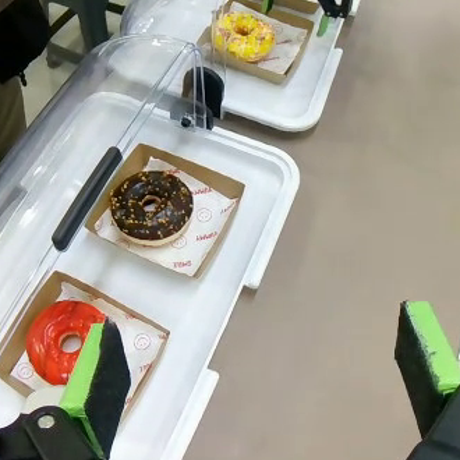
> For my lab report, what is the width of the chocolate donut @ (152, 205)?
~9.3 cm
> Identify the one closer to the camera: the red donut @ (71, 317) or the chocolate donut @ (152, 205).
The red donut
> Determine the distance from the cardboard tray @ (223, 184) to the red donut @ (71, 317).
~23.2 cm
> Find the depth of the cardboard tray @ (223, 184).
~59.4 cm
